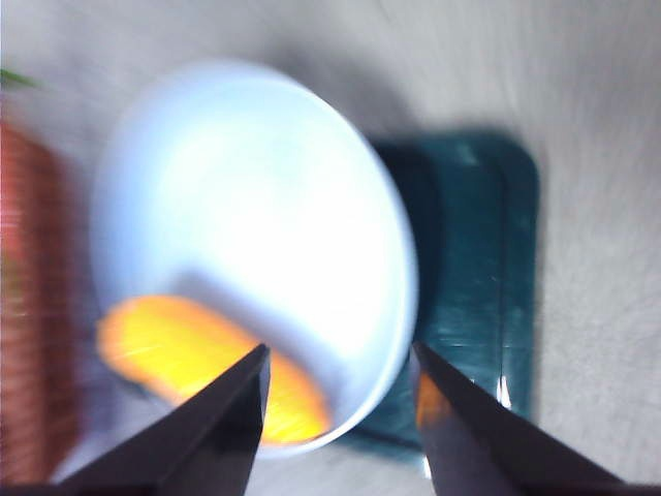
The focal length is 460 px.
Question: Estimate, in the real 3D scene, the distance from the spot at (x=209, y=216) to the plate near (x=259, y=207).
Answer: 40mm

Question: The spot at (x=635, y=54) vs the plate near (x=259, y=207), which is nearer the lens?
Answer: Pretty sure it's the spot at (x=635, y=54).

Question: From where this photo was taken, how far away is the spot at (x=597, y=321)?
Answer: 203mm, roughly.

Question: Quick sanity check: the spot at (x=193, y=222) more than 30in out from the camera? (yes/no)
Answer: No.

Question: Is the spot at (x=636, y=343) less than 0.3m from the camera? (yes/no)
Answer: Yes.

